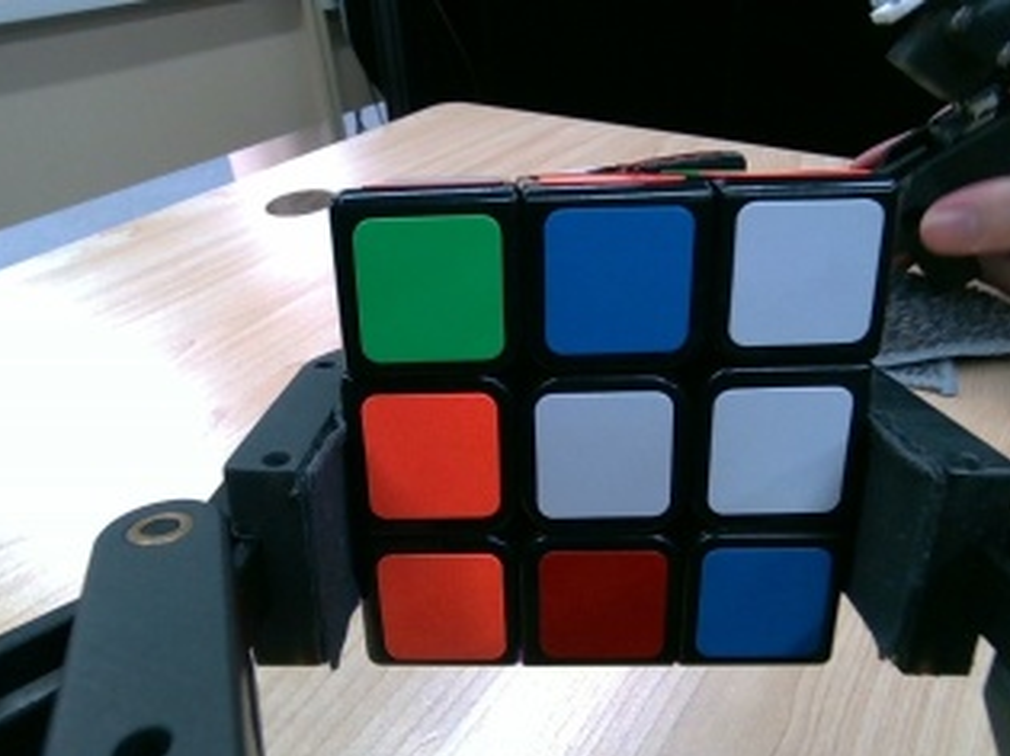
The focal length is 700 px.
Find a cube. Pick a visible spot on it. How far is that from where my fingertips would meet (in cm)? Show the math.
Where the fingertips would meet: at (571, 430), depth ~ 11.4 cm
Cube: at (610, 427), depth ~ 7.7 cm
Ahead = object depth - fingertip depth = 7.7 - 11.4 = -3.7 cm
Right of the fingertips ~ 0.1 cm
Down from the fingertips ~ -0.3 cm
Distance = sqrt(ahead**2 + right**2 + down**2) = sqrt((-3.7)**2 + 0.1**2 + (-0.3)**2) = 3.7 cm
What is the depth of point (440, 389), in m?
0.08
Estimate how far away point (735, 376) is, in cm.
7.5
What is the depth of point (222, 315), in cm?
35.9
